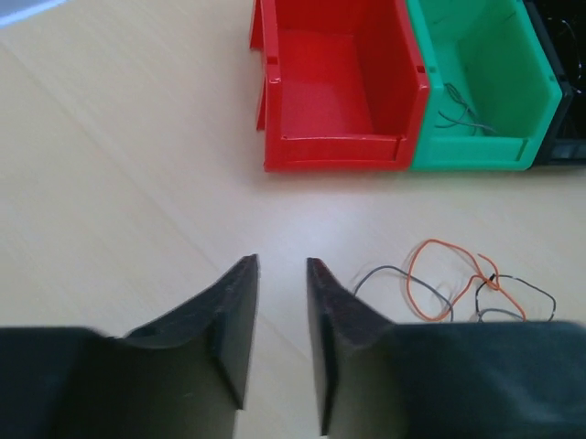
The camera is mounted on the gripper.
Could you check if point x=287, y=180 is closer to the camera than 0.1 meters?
no
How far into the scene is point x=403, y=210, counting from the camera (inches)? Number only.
12.2
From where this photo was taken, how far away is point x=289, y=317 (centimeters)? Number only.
26.1
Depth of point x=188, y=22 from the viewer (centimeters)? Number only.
33.3
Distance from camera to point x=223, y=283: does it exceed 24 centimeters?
no
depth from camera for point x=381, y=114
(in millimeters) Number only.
311
